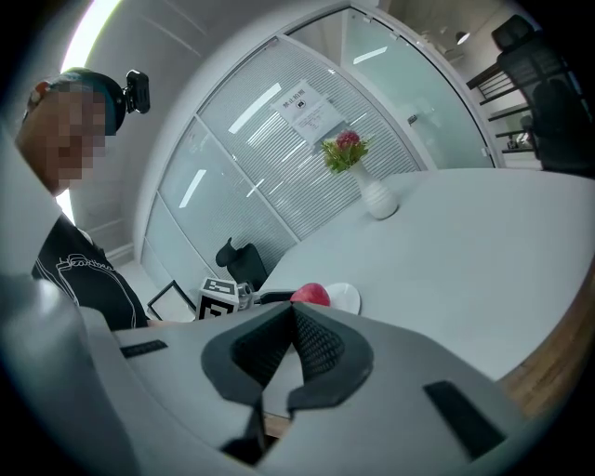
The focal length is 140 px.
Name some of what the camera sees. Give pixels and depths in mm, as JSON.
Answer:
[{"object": "apple", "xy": [311, 295], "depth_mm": 230}]

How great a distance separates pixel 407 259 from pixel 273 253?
44.65 inches

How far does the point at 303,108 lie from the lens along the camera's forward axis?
32.58 inches

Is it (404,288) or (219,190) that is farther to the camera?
(219,190)

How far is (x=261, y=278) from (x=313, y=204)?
0.73 meters

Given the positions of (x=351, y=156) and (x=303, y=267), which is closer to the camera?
(x=351, y=156)

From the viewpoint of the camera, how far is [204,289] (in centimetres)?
17.7

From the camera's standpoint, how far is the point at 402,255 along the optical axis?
0.25 meters

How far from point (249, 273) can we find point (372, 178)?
1.16 meters

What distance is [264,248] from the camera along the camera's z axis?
1276 millimetres

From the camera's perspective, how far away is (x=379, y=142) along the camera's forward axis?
810 mm

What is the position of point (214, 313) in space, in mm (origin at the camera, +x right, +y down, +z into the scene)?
(-124, 117, 176)

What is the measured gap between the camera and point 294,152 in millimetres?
958

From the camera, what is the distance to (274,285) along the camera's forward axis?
0.66m

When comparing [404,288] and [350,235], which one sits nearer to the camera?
[404,288]

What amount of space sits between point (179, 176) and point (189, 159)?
24.4cm

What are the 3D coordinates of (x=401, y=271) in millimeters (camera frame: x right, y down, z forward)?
(189, 65, 218)

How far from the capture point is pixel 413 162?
788 mm
